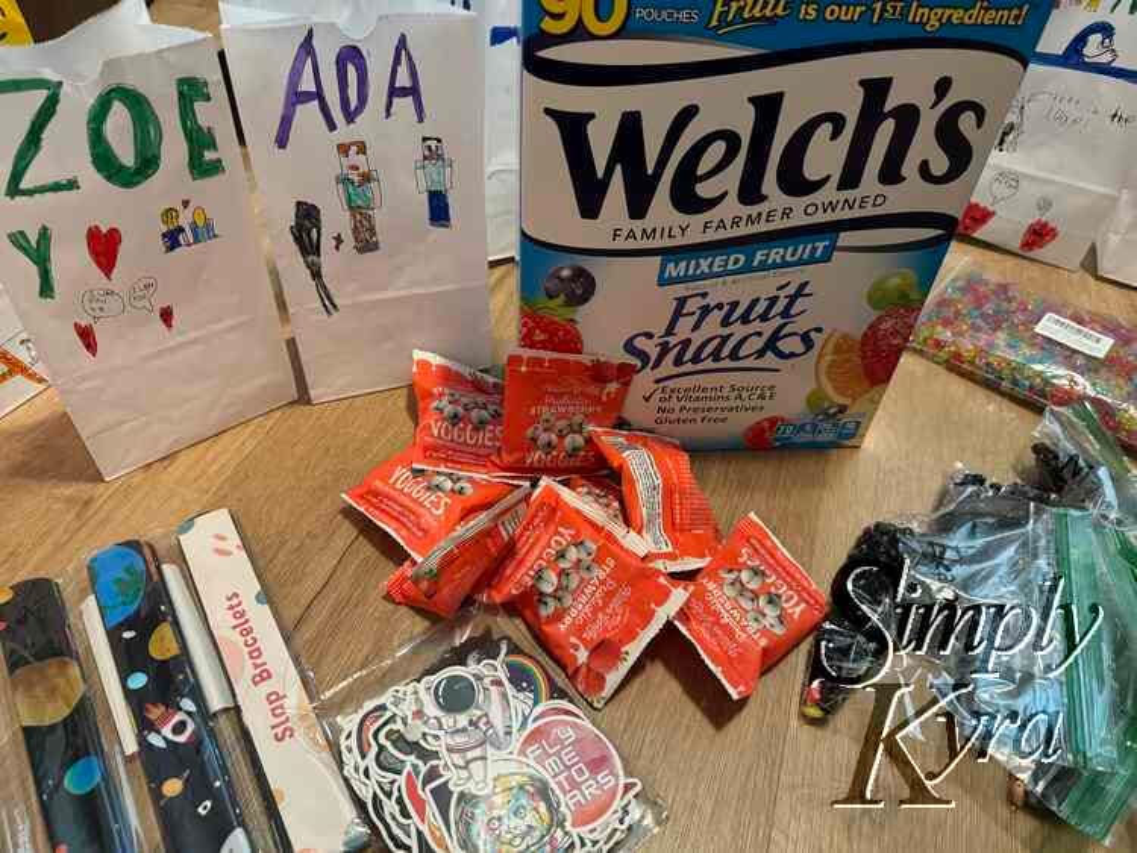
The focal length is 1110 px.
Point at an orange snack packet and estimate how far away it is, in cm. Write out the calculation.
Pixel: (584, 590)
Edges: (535, 493), (626, 674)
Size in pixels = √((626 − 535)² + (674 − 493)²) = 203 px
Real size ≈ 9.0 cm
Depth = focal length × real size ÷ size in pixels = 1110 × 9.0 ÷ 203 = 49.2 cm
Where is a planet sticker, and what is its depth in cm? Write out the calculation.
Pixel: (576, 767)
Edges: (541, 720), (611, 812)
Size in pixels = √((611 − 541)² + (812 − 720)²) = 116 px
Real size ≈ 4.7 cm
Depth = focal length × real size ÷ size in pixels = 1110 × 4.7 ÷ 116 = 45.0 cm
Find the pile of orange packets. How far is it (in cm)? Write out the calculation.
Pixel: (576, 523)
Edges: (417, 437), (795, 641)
Size in pixels = √((795 − 417)² + (641 − 437)²) = 430 px
Real size ≈ 19.8 cm
Depth = focal length × real size ÷ size in pixels = 1110 × 19.8 ÷ 430 = 51.1 cm
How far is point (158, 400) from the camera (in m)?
0.540
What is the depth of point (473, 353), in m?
0.605
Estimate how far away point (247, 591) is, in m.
0.491
